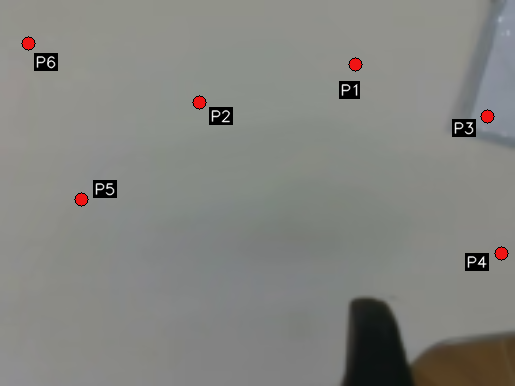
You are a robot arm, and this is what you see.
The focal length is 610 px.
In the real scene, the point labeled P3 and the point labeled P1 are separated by 12.5 cm, point to point.
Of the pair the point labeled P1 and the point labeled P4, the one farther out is the point labeled P1.
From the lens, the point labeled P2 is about 56.2 cm away.
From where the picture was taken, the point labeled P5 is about 52.7 cm away.
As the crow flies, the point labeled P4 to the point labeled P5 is 34.5 cm.
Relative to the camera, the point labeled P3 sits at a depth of 52.8 cm.
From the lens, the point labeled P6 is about 60.4 cm away.
